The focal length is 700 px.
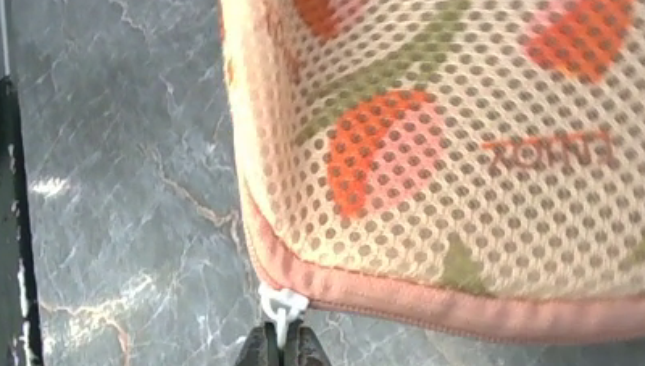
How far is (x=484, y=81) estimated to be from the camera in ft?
0.458

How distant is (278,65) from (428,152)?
0.113 feet

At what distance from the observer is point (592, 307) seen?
126mm

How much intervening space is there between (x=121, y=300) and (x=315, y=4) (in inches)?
6.64

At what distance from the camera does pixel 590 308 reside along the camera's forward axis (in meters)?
0.126

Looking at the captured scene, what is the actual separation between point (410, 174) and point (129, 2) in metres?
0.252

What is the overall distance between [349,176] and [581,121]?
44 millimetres

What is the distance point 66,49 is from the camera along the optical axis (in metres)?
0.362

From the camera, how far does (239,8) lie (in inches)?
5.57

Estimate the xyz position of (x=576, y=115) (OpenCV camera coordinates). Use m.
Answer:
(0.047, -0.012, 0.133)

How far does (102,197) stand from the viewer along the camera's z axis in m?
0.306

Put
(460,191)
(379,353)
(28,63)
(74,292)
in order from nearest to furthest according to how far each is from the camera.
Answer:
(460,191) → (379,353) → (74,292) → (28,63)

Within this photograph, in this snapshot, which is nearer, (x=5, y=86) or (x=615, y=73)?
(x=615, y=73)

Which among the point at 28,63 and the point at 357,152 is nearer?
the point at 357,152

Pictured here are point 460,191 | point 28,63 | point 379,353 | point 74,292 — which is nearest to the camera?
point 460,191

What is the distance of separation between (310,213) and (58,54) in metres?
0.276

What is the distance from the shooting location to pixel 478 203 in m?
0.131

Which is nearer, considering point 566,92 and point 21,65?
point 566,92

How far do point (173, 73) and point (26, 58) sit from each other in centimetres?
12.1

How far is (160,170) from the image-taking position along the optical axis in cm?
29.2

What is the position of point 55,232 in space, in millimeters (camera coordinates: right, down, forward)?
(-123, 23, 315)

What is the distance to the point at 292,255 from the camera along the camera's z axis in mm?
132

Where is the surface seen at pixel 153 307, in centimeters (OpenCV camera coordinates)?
(-6.6, 4.9, 26.6)
